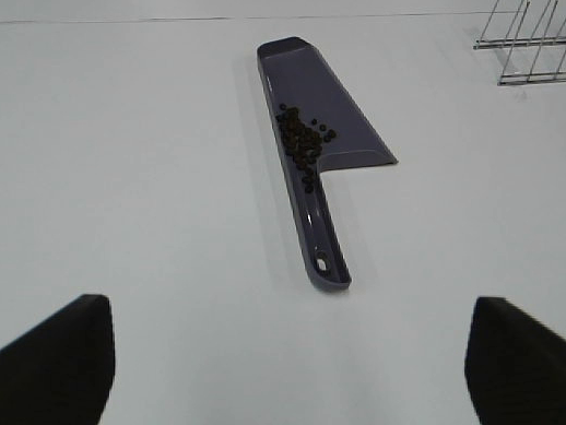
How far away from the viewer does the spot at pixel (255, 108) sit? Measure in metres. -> 0.566 m
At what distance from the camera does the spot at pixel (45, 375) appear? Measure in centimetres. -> 9.1 cm
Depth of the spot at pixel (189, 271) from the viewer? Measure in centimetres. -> 43.0 cm
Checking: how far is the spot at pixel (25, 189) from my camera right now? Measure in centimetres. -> 47.8 cm
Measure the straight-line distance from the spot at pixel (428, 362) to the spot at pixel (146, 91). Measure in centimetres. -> 39.1 cm
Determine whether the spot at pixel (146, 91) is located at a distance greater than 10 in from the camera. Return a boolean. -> true
